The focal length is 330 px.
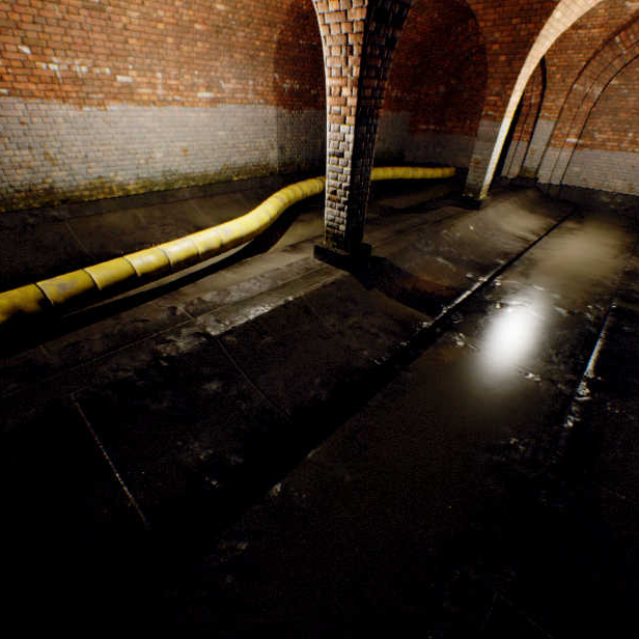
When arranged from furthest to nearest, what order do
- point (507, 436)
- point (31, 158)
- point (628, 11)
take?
point (628, 11), point (31, 158), point (507, 436)

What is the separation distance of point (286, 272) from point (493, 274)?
3.67 metres

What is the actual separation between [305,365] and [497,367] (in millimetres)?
2267

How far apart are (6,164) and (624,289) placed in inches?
409

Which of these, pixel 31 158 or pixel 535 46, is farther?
pixel 535 46

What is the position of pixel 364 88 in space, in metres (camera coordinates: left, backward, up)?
(-0.51, -3.76, 2.59)

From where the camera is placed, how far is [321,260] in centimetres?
507

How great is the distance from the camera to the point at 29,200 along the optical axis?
5860 millimetres

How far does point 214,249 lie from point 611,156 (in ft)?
38.7

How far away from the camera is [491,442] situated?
3.00m

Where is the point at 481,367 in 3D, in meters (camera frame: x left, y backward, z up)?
(-1.90, -3.88, -0.57)

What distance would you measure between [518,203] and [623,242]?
2567 millimetres

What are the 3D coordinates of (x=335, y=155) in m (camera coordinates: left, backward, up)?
(-0.21, -4.30, 2.11)

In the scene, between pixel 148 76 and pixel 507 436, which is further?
pixel 148 76

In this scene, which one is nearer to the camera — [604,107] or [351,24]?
[351,24]

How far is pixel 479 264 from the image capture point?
6.12 m

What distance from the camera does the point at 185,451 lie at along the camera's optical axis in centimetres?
261

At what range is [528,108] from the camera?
1051cm

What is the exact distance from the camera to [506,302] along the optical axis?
17.2 ft

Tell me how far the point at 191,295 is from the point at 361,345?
8.12 ft

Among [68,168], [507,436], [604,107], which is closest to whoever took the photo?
[507,436]

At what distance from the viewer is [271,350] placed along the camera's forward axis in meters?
3.55

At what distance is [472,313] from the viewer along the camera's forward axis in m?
4.90
